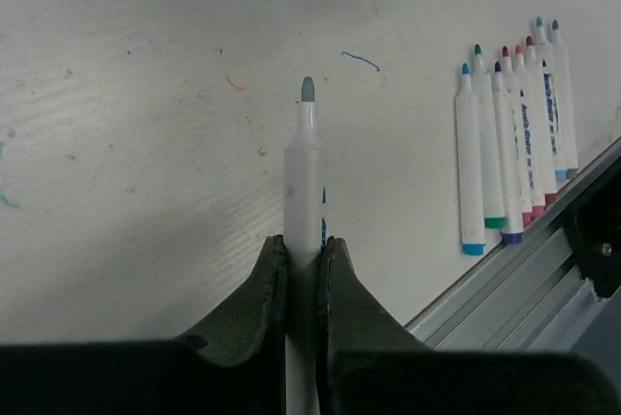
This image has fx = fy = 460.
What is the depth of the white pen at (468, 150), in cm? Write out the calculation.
Real span ≈ 11.2 cm
Opposite edges: (464, 64), (473, 254)
Span in pixels = √((473 − 464)² + (254 − 64)²) = 190 px
Distance from the camera = focal length × real span / span in pixels = 460 × 11.2 / 190 = 27.1 cm
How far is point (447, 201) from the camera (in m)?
0.265
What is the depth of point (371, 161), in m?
0.240
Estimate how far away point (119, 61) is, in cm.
18.2
